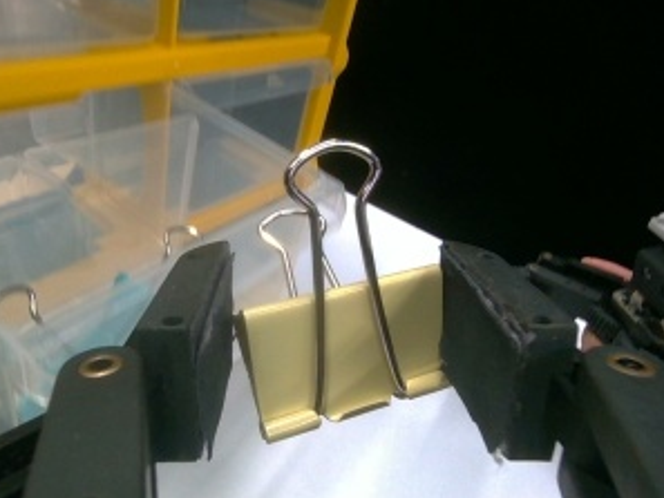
- Report the depth value at the spot at <5, 72>.
- Roughly 0.143 m
- Report the depth value at the gold binder clip at pixel <340, 351>.
- Roughly 0.085 m
- Report the depth value at the spot at <65, 117>.
- Roughly 0.180 m
- Report the depth value at the spot at <289, 409>.
- Roughly 0.084 m
- Report the depth value at the spot at <54, 467>.
- Roughly 0.047 m
- Report the depth value at the spot at <459, 83>.
- Roughly 0.880 m
